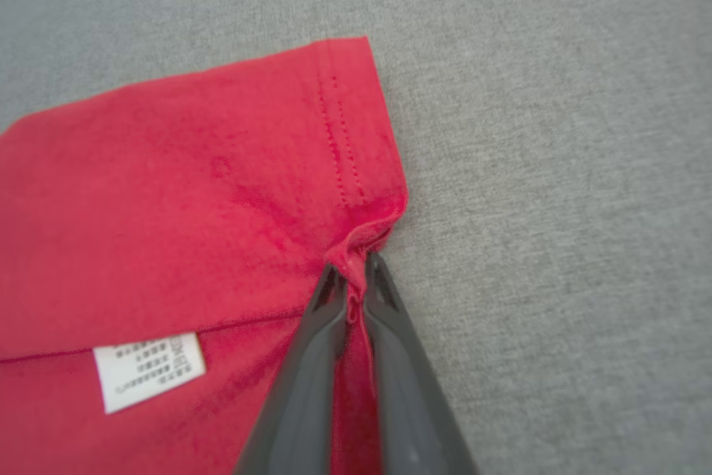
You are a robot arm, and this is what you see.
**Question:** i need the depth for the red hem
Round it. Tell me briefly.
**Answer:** 9 cm, roughly.

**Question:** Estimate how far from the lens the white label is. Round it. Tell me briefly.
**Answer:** The white label sits about 9 cm away.

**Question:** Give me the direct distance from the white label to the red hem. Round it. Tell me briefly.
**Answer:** Close to 6 cm.

